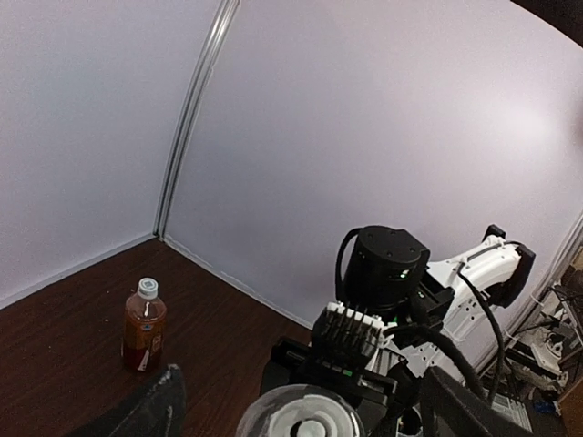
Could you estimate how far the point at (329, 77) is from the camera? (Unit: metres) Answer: The camera is 0.636 metres from the point at (329, 77).
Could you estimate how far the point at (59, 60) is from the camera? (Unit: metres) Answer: The camera is 0.358 metres from the point at (59, 60).
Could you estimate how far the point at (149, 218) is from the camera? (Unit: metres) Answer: The camera is 0.829 metres from the point at (149, 218).
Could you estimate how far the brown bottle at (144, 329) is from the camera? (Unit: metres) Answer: The camera is 0.412 metres from the brown bottle at (144, 329).
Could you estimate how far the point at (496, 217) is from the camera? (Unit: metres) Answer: The camera is 0.591 metres from the point at (496, 217).
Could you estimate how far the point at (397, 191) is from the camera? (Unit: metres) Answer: The camera is 0.653 metres from the point at (397, 191).
